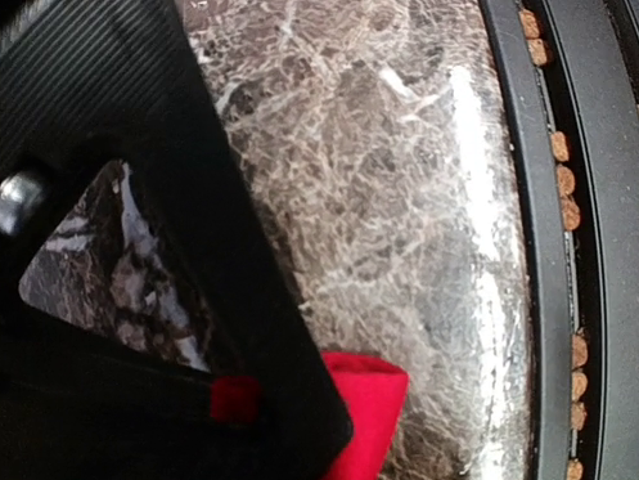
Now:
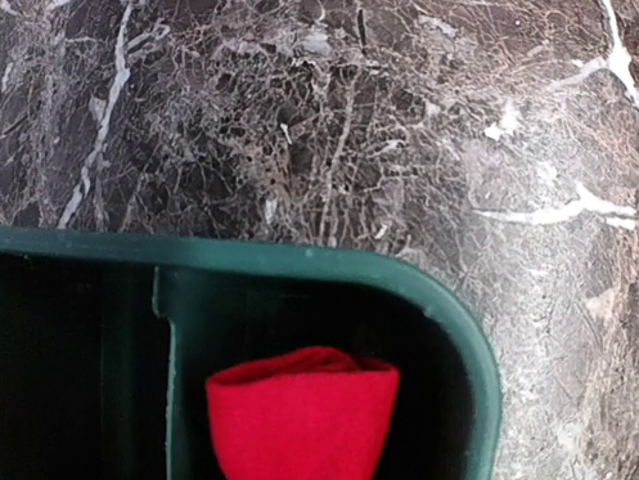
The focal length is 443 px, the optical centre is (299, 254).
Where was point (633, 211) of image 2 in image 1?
[83, 222]
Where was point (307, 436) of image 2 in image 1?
moved
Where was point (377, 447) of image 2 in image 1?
on the gripper
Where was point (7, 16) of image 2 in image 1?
out of view
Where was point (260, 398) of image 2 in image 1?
moved
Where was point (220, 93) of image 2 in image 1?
out of view
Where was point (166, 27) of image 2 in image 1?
out of view
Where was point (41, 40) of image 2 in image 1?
out of view
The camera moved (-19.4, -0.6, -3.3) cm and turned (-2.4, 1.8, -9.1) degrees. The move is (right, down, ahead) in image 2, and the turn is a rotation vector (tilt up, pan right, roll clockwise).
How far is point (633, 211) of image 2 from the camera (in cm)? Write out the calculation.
Same point in image 1: (83, 222)
Lens distortion: too large to triangulate
Depth by eye ≈ 14.2 cm
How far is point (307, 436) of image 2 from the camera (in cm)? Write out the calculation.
Same point in image 1: it moved, so can't triangulate
Depth by eye ≈ 6.8 cm
